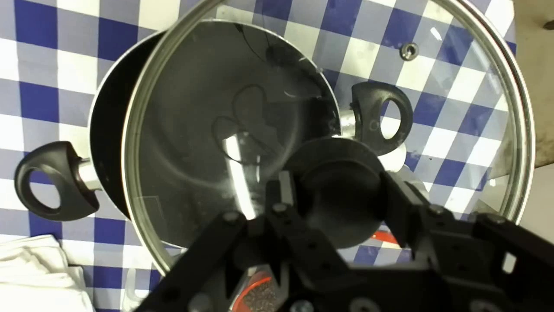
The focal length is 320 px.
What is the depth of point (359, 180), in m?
0.151
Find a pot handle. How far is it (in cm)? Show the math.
Location: (54, 159)
Endpoints: (37, 148), (66, 220)
Span in pixels = √((66 - 37)² + (220 - 148)²) = 78 px
Real span ≈ 7.4 cm
Distance = focal length · real span / span in pixels = 320 · 7.4 / 78 = 30.4 cm
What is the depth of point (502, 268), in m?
0.118
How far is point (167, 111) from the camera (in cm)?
19.7
